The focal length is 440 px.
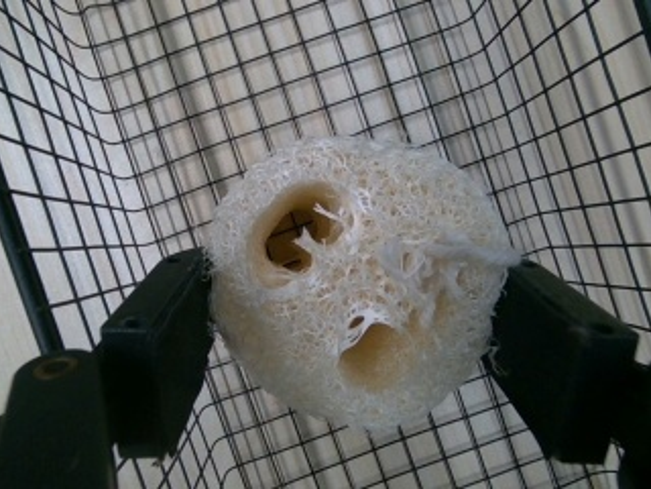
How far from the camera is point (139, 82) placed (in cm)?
16.4

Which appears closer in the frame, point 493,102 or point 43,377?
point 43,377

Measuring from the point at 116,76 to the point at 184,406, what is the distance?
13.8cm

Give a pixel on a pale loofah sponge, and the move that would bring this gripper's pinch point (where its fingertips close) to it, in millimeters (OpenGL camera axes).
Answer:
(359,278), offset (3, 3, 36)

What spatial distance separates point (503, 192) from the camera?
17.5 centimetres

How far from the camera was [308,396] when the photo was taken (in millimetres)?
81

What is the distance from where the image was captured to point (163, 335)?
6.8 centimetres

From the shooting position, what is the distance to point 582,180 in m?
0.177

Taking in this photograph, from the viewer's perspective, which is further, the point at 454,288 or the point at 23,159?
the point at 23,159

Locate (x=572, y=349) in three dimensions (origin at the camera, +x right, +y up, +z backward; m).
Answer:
(0.036, -0.015, -0.067)

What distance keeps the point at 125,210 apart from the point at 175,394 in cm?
10.8

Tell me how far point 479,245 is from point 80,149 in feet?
0.498

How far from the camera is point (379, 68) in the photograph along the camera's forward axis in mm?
172

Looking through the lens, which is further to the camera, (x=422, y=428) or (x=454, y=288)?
(x=422, y=428)

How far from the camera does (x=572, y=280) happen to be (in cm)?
17.9

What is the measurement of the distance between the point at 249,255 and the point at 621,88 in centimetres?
17.5

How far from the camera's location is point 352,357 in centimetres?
8.2

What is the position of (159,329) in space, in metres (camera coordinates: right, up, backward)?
(-0.026, -0.013, -0.067)
